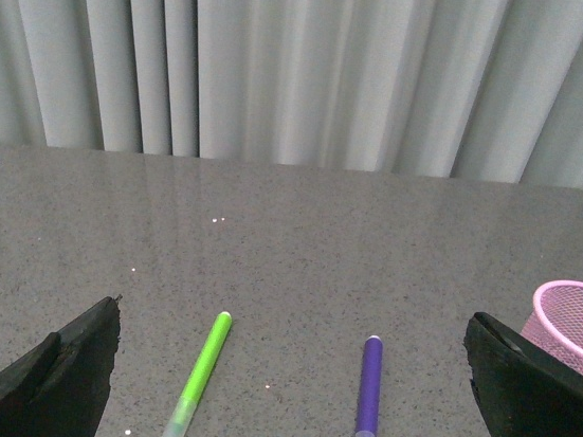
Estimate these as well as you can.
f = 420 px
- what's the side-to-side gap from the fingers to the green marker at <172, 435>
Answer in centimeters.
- Probably 6.7 centimeters left.
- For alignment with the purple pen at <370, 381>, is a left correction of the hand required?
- No
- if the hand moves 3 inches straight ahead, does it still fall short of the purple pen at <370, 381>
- Yes
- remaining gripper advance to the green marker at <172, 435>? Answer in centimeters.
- Estimated 11.5 centimeters.
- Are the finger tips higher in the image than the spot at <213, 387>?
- Yes.
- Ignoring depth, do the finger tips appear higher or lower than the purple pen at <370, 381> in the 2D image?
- The finger tips are higher in the 2D image.
